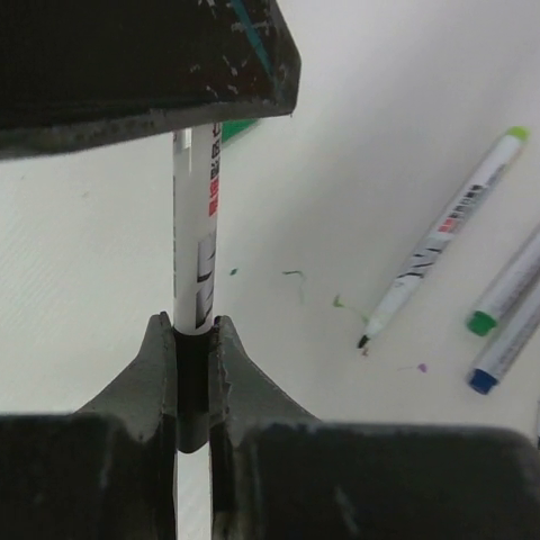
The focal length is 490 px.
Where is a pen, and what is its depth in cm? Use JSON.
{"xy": [473, 191], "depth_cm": 23.3}
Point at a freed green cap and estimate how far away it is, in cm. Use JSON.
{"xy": [479, 323], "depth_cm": 21.7}
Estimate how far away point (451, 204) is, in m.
0.23
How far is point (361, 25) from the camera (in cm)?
27.4
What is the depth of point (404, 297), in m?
0.23
